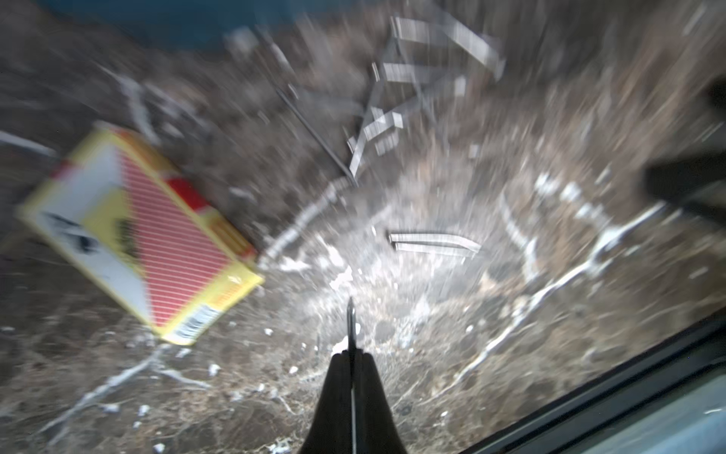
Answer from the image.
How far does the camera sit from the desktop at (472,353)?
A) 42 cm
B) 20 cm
B)
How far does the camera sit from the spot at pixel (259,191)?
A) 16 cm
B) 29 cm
A)
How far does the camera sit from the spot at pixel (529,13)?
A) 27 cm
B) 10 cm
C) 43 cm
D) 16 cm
D)
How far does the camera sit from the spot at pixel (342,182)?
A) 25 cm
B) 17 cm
B)
